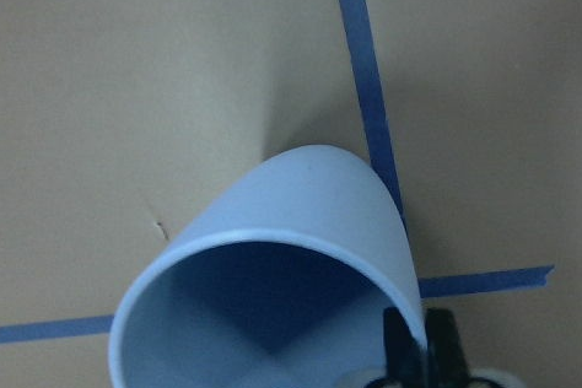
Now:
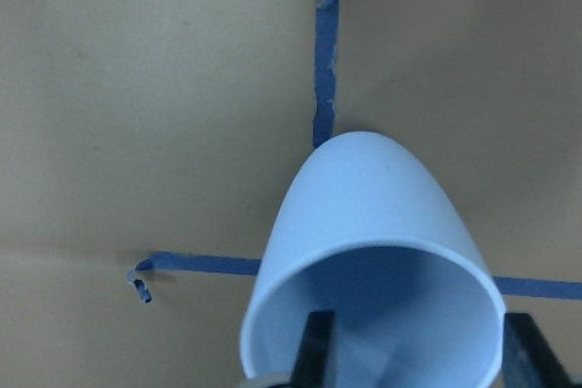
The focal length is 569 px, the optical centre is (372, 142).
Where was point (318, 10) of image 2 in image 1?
out of view
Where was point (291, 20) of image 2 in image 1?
out of view
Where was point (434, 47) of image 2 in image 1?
out of view
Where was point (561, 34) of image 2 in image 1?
out of view
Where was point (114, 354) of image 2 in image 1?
out of view
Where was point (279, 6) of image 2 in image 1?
out of view
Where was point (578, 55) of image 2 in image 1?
out of view
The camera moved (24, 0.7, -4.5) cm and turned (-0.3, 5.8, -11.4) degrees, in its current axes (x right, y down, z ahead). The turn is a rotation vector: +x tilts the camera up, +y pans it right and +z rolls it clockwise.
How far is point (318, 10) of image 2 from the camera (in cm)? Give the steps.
In image 1: out of view, so can't triangulate
Estimated depth ≈ 24.4 cm
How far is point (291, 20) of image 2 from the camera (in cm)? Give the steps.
In image 1: out of view, so can't triangulate
Estimated depth ≈ 24.6 cm
